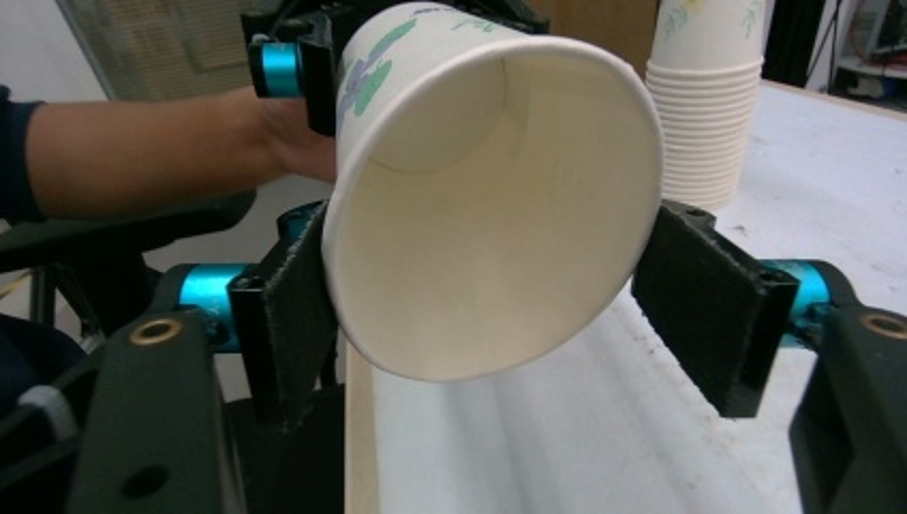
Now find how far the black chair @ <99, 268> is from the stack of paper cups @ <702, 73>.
501 millimeters
